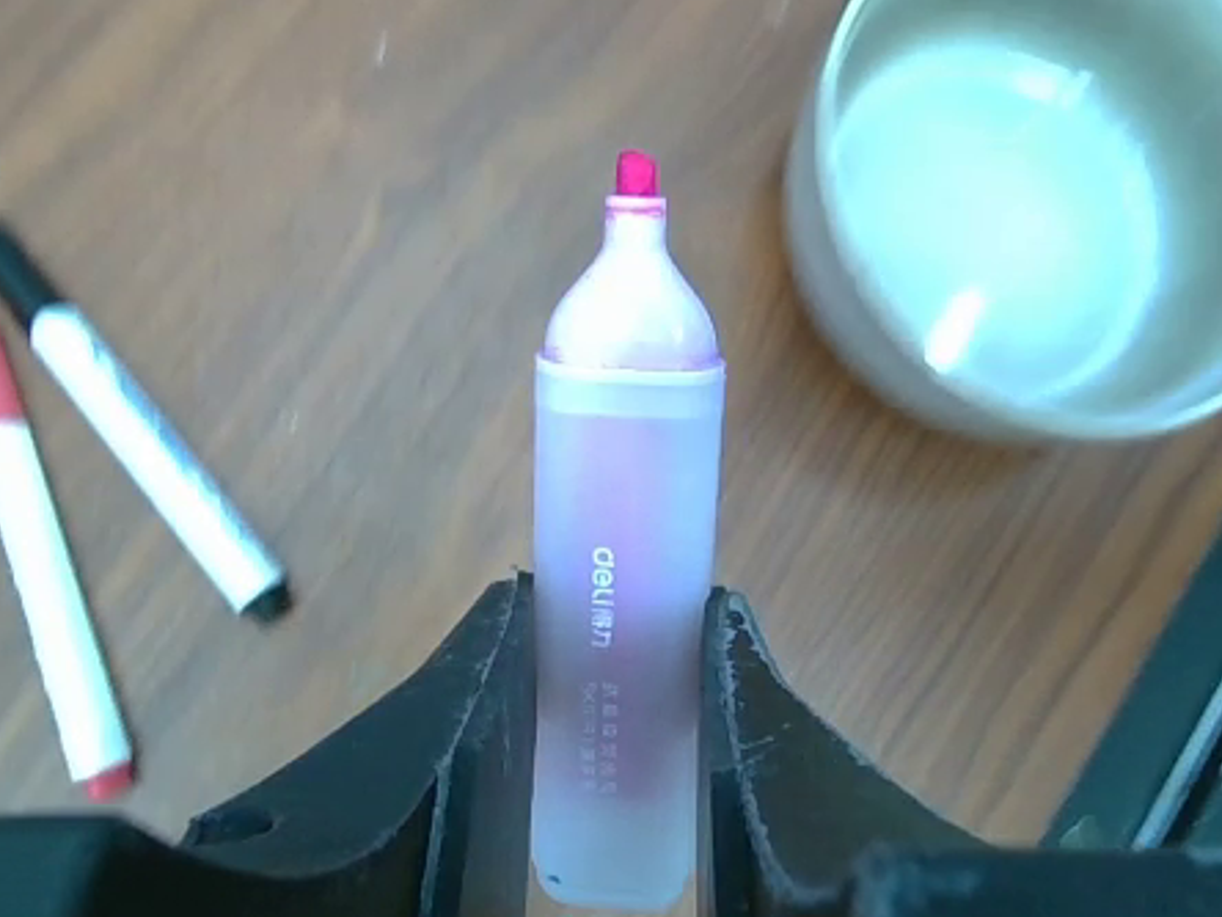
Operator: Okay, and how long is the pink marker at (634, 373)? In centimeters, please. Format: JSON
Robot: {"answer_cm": 9.9}
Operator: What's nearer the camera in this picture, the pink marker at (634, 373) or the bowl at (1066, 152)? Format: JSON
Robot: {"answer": "pink marker"}
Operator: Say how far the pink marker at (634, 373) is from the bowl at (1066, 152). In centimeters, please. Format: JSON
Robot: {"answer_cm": 24.9}
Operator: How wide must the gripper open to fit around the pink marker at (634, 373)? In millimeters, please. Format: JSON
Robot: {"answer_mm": 23}
